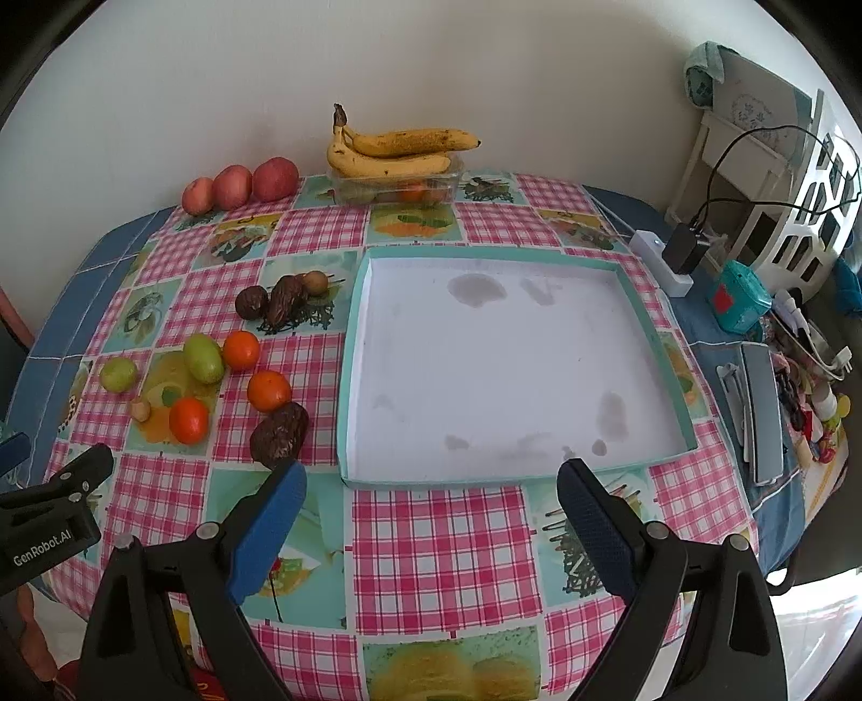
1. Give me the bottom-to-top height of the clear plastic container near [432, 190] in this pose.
4.4 centimeters.
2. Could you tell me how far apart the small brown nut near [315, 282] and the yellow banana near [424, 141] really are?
26.4 centimeters.
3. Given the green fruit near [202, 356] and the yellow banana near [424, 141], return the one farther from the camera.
The yellow banana.
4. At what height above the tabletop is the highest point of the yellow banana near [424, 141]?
9.8 centimeters.
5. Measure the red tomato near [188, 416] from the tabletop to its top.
2.9 centimeters.
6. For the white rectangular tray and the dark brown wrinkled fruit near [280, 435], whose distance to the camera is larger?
The white rectangular tray.
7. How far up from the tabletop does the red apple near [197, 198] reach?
5.5 centimeters.
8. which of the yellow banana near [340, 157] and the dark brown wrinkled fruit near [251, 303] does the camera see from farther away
The yellow banana.
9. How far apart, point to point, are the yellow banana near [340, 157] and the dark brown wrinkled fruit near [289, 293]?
21.8 centimeters.
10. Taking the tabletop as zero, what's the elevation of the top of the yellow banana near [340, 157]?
12.1 centimeters.
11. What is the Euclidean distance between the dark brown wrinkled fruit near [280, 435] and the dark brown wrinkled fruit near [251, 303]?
15.0 centimeters.
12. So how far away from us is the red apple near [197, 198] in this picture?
40.8 centimeters.
